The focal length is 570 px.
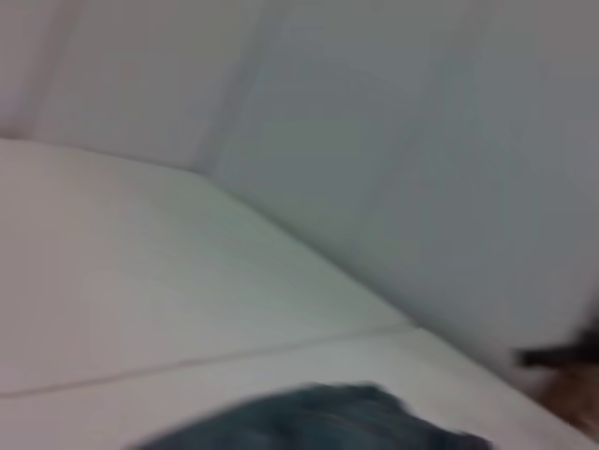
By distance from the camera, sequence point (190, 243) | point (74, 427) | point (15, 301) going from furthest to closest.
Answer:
1. point (190, 243)
2. point (15, 301)
3. point (74, 427)

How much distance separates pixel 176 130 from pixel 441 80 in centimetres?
46.5

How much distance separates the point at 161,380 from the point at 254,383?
0.09 metres

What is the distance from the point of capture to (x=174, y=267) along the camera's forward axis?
674 millimetres

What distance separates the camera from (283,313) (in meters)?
0.68

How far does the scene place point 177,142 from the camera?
104.2cm

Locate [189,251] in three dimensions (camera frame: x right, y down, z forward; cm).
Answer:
(-13.4, 3.1, 73.9)

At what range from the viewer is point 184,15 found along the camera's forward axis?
92.0 centimetres

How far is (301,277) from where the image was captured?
841 mm

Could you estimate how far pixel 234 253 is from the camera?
31.94 inches

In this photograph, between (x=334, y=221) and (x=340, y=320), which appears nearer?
(x=340, y=320)

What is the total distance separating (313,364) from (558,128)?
0.51 metres

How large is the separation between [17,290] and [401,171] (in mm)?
641

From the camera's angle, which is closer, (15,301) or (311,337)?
(15,301)

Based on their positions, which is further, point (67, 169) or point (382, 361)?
point (67, 169)

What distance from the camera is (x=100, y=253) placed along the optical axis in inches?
24.57

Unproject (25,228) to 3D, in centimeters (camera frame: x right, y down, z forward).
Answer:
(-28.0, 0.0, 60.3)

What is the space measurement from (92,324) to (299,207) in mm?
618

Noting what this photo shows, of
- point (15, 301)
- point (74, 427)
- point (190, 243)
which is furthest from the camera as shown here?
point (190, 243)

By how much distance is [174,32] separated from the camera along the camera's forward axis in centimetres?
92.2

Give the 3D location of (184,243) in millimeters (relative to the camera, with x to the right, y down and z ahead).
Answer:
(-145, 20, 762)

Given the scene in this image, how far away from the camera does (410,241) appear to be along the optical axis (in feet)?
3.06

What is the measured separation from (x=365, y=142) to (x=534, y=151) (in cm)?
27.9
